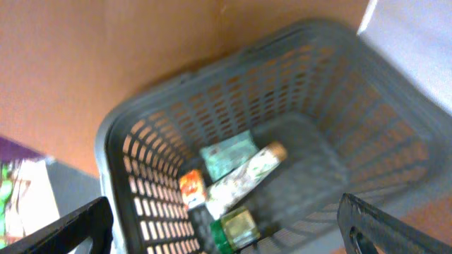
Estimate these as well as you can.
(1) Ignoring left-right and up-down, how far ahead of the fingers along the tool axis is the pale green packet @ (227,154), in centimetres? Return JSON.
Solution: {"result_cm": 37.8}
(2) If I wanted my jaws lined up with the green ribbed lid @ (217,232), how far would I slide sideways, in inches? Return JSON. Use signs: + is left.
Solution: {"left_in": 0.7}
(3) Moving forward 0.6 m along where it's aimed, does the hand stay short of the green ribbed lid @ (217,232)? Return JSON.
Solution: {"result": false}
